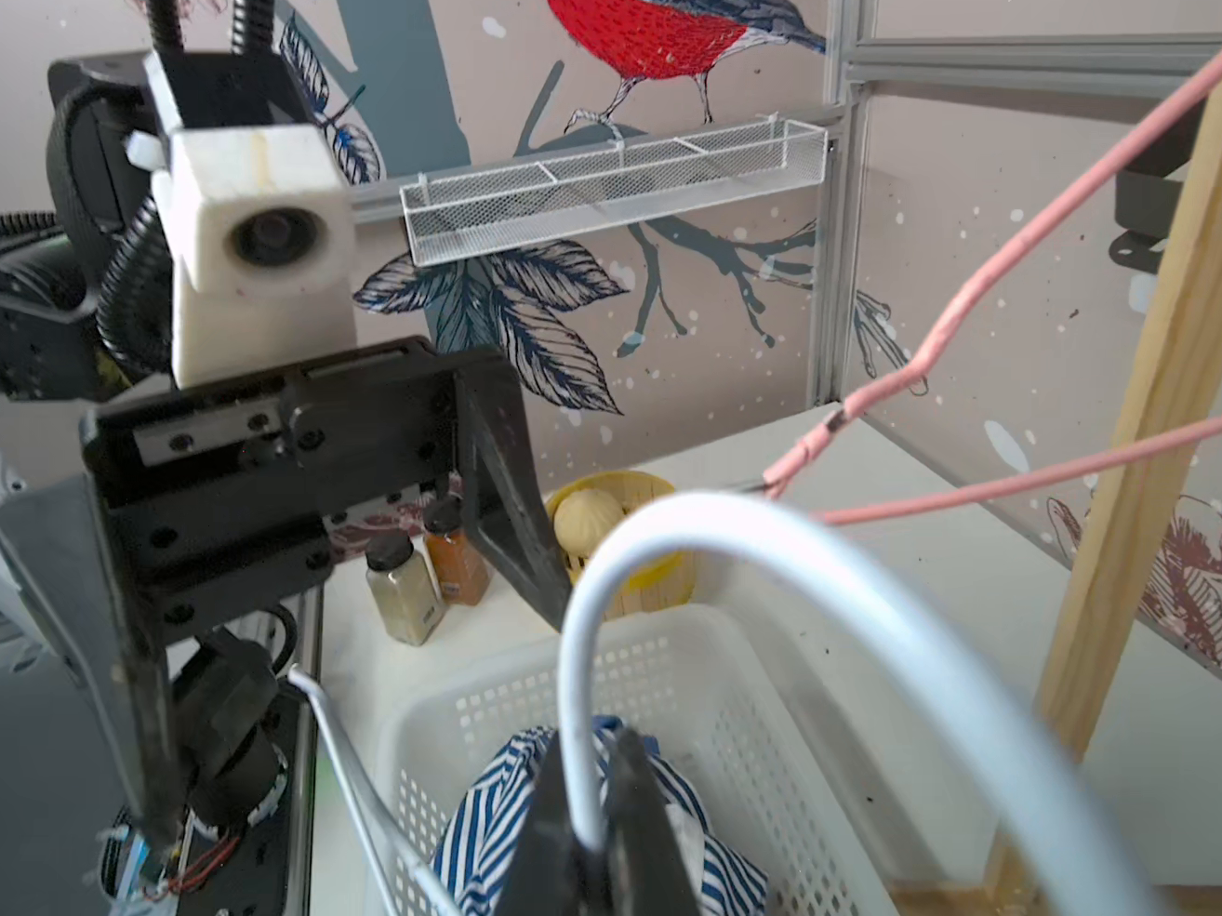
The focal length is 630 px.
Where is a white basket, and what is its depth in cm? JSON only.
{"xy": [774, 152], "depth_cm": 72.1}
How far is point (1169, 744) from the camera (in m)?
0.465
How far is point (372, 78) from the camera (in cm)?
61.4
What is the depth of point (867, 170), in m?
0.785
